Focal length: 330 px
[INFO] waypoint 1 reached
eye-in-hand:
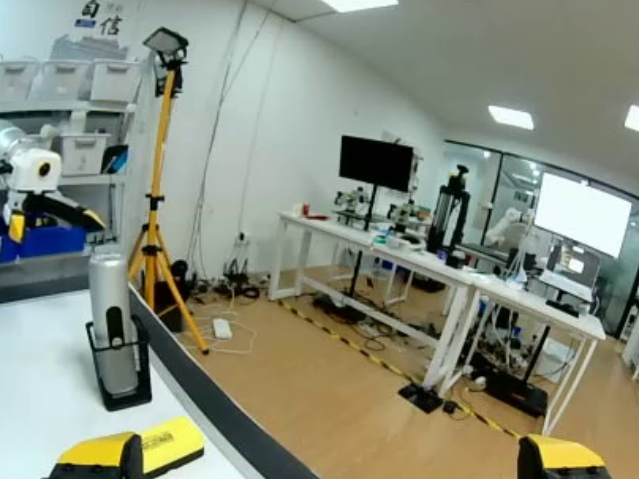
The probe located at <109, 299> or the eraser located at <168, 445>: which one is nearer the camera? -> The eraser.
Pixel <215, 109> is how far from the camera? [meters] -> About 2.56 metres.
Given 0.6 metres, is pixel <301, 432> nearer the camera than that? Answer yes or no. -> No.
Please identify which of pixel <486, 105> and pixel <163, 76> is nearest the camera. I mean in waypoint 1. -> Pixel <163, 76>.
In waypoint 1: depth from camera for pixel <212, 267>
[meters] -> About 2.93 metres.
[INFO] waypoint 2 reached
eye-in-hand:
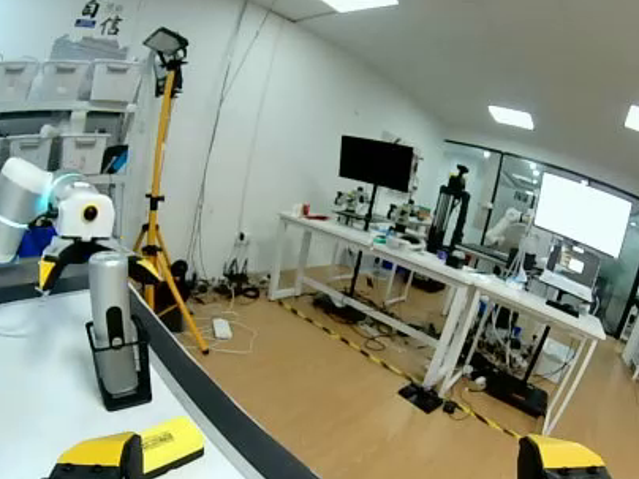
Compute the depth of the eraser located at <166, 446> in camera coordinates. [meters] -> About 0.27 metres.
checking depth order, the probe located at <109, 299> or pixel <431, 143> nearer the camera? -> The probe located at <109, 299>.
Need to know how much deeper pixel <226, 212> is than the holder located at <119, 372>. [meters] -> About 2.58 metres.
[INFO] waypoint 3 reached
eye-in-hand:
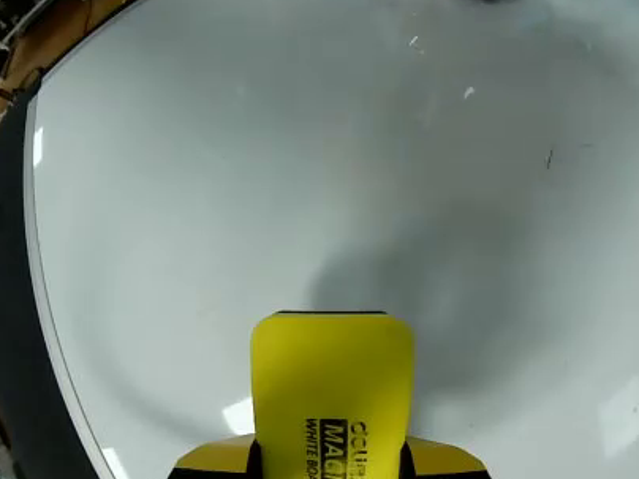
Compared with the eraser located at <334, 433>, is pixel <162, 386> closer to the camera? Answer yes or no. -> No.
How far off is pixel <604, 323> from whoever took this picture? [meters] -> About 0.13 metres.
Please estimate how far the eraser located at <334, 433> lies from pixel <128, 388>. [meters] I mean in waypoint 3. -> About 0.14 metres.
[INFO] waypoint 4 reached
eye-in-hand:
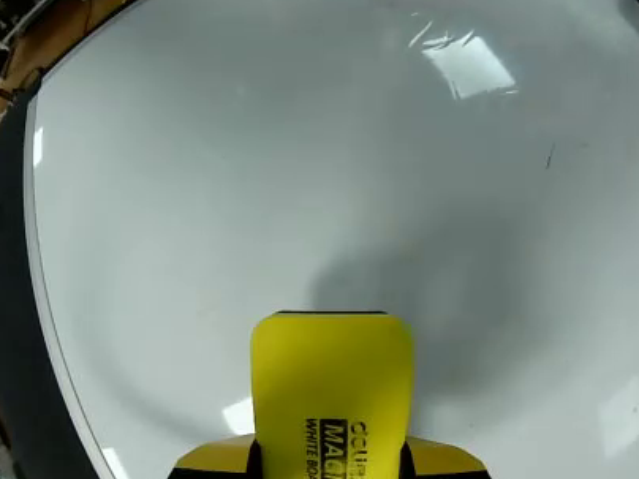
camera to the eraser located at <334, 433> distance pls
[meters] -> About 0.08 metres.
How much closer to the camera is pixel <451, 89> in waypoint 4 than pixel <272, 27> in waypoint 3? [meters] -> 0.03 metres.
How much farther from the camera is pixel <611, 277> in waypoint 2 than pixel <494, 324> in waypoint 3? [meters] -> 3.91 metres.
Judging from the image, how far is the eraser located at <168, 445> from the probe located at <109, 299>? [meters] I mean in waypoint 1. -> About 0.18 metres.
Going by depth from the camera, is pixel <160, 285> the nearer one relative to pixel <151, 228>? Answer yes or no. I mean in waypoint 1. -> No.
